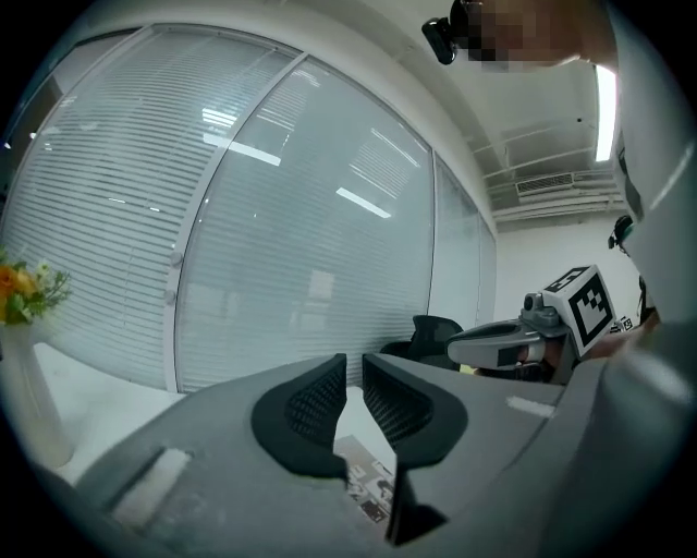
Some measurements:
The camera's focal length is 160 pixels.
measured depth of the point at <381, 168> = 70.2 cm.
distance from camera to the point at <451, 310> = 106.5 cm.
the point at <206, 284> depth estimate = 35.1 cm.
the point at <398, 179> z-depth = 76.7 cm.
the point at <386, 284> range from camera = 70.4 cm.
